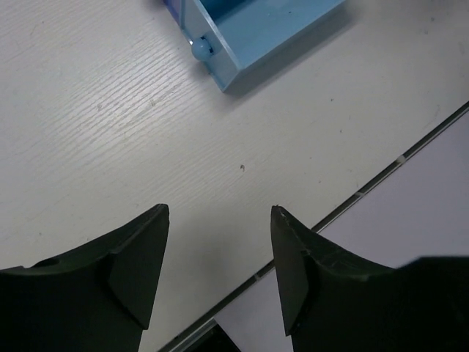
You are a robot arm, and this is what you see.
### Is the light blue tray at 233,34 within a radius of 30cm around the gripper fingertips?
yes

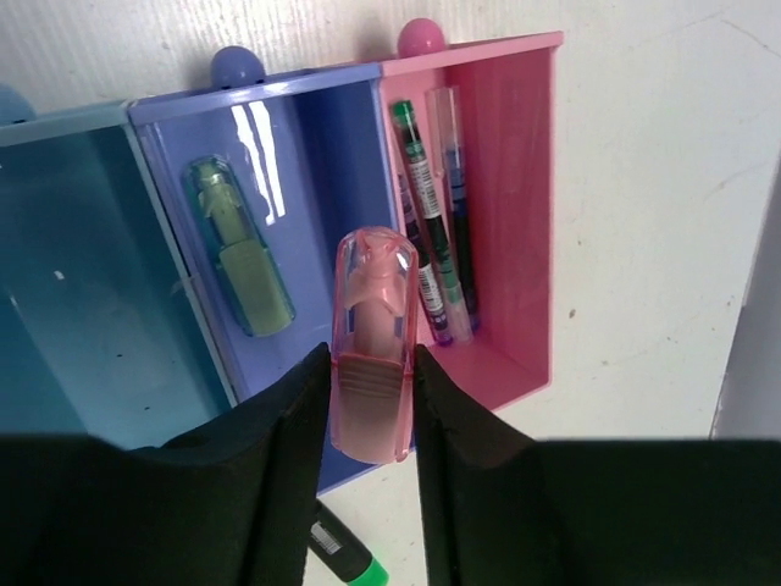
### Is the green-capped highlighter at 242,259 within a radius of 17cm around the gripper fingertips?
yes

